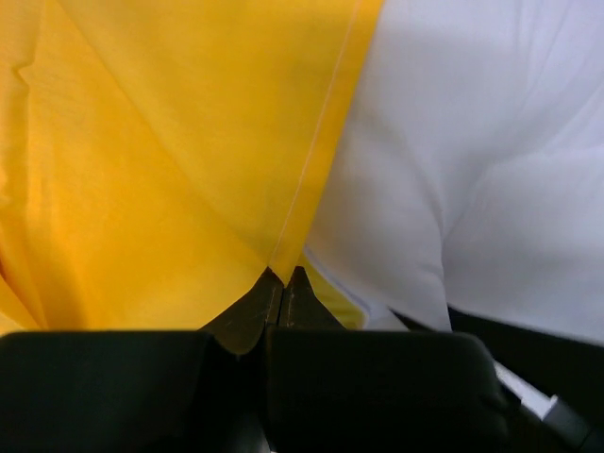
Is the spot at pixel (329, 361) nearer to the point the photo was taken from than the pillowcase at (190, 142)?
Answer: Yes
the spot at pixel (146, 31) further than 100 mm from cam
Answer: Yes
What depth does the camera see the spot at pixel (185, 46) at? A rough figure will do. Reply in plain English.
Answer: I'd estimate 158 mm.
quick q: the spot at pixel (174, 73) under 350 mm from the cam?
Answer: Yes
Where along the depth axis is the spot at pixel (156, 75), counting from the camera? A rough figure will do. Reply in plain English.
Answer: Depth: 163 mm.
